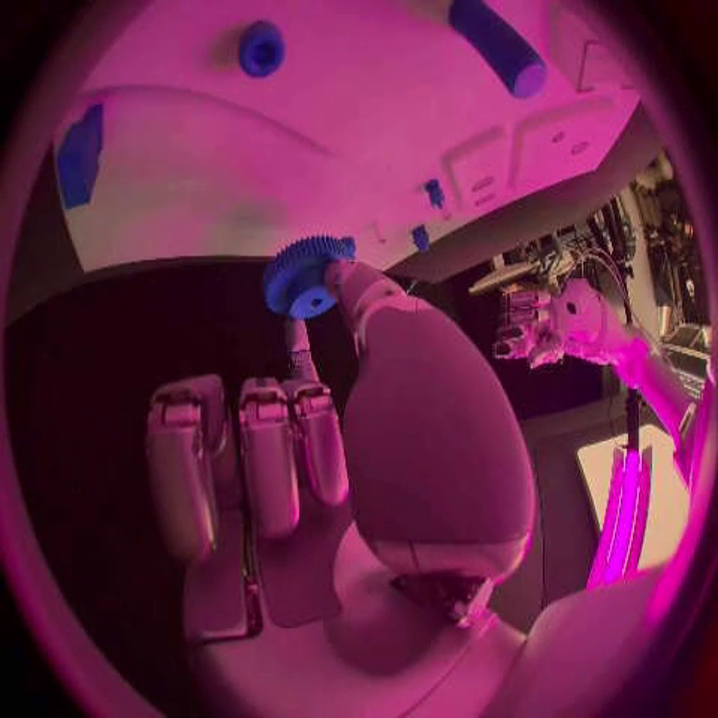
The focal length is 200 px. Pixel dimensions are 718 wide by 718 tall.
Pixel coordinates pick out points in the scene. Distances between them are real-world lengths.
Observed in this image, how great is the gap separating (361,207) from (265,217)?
0.081 metres

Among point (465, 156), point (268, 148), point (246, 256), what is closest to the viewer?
point (268, 148)

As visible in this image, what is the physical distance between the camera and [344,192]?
0.425ft

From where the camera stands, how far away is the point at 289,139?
0.243 ft

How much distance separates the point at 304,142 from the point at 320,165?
19 mm

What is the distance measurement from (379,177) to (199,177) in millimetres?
117

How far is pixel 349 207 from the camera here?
15.0 cm

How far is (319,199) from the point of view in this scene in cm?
12.8

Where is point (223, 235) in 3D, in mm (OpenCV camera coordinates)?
(-94, -71, 118)

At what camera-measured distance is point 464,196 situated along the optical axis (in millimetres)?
164

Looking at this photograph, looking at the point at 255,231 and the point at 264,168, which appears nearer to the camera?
the point at 264,168

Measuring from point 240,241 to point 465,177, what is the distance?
194mm

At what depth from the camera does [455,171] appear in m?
0.125

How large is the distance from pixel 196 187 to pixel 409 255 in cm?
31.1

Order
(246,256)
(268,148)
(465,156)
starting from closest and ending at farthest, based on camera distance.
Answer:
1. (268,148)
2. (465,156)
3. (246,256)

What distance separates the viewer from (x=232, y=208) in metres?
0.100

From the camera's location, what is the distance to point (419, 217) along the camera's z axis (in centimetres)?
20.6

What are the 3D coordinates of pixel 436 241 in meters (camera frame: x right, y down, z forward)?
(0.135, -0.154, 0.294)

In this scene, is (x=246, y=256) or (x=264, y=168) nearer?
(x=264, y=168)

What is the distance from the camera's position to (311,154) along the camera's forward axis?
88mm

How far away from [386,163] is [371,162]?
0.041ft

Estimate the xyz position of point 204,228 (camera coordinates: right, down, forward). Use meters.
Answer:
(-0.098, -0.069, 0.100)

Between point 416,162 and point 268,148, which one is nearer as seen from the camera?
point 268,148
